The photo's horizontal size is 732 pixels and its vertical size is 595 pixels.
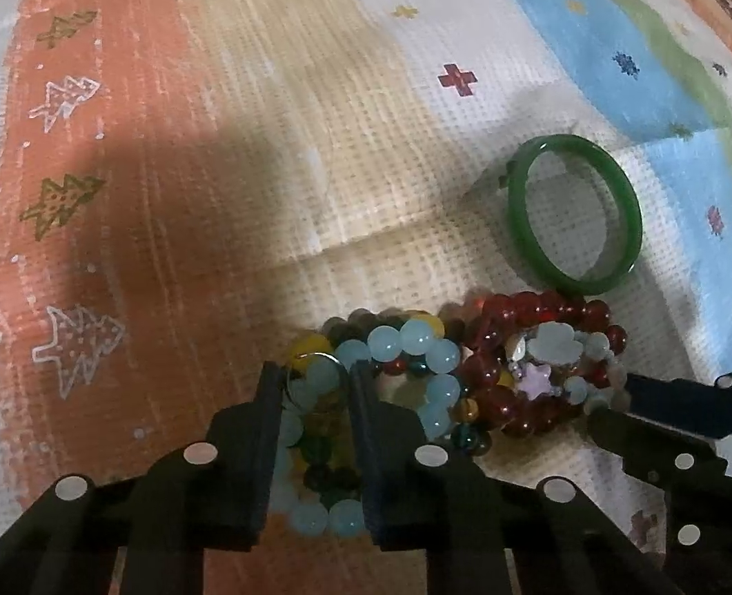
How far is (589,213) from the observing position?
175mm

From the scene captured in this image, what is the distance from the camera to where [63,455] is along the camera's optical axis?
116 mm

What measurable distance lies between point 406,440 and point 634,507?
0.457 feet

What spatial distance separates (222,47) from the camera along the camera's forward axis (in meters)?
0.18

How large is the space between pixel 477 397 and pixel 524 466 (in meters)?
0.04

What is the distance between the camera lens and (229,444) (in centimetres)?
8.3

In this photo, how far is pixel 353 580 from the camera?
0.406 ft

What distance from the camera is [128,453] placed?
0.404 ft

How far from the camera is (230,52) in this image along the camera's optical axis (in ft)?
0.58

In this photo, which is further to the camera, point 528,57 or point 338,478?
point 528,57

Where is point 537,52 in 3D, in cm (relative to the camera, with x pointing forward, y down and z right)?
(20.2, -13.8, 10.4)

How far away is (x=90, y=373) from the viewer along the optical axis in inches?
5.04

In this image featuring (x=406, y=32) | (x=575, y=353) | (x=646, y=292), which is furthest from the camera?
(x=406, y=32)

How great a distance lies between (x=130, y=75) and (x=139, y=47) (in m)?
0.02

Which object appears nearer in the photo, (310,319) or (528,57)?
(310,319)

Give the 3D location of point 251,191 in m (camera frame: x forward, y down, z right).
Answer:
(0.158, -0.041, -0.044)

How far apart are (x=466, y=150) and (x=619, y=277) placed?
90mm
